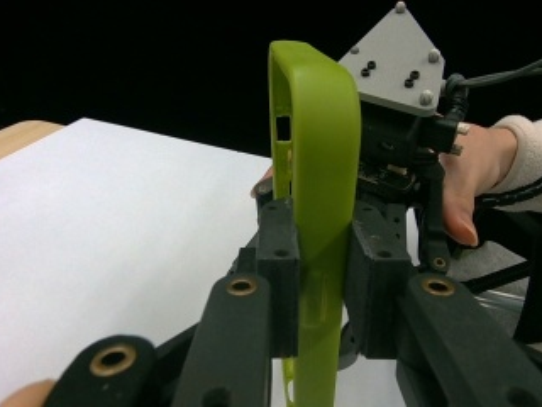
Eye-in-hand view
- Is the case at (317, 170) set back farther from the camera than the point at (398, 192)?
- Nope
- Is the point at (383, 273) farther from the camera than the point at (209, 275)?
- Nope
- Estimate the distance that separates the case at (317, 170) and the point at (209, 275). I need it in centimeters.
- ~26.4 centimetres
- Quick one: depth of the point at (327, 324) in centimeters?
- ~10.3 centimetres
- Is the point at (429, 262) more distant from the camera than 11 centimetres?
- Yep
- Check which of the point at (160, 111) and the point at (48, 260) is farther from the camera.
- The point at (160, 111)
